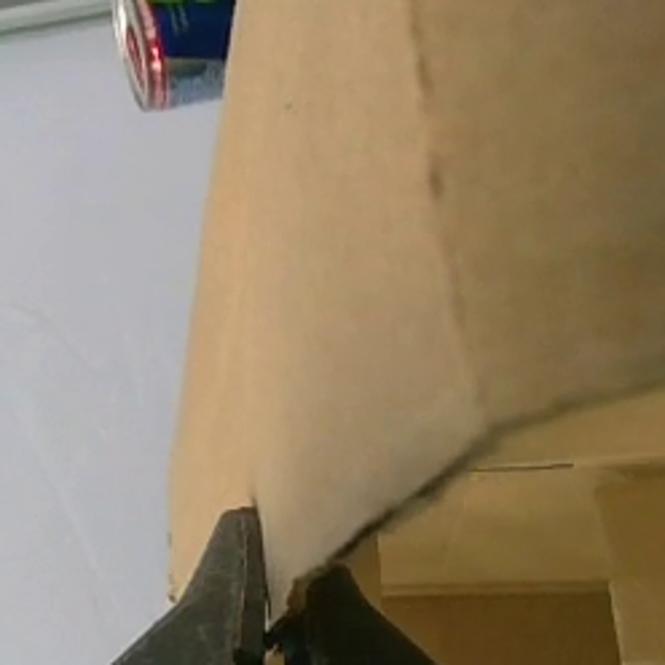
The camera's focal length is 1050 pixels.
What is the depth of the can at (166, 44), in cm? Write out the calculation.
Real size ≈ 3.9 cm
Endpoints: (157, 108), (173, 4)
Size in the image = √((173 − 157)² + (108 − 4)²) = 105 px
Depth = focal length × real size ÷ size in the image = 1050 × 3.9 ÷ 105 = 39.0 cm
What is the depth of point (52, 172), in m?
0.74
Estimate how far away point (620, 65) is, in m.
0.08
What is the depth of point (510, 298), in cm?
8.1
